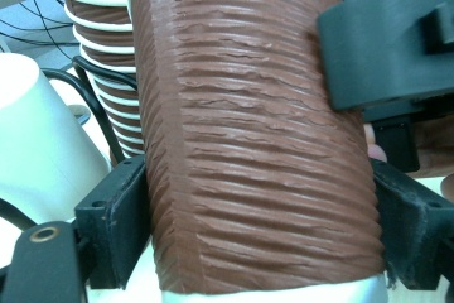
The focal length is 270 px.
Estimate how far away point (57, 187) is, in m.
0.164
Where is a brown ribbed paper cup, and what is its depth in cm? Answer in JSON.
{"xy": [257, 144], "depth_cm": 5.9}
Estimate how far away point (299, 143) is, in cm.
6.0
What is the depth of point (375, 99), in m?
0.061
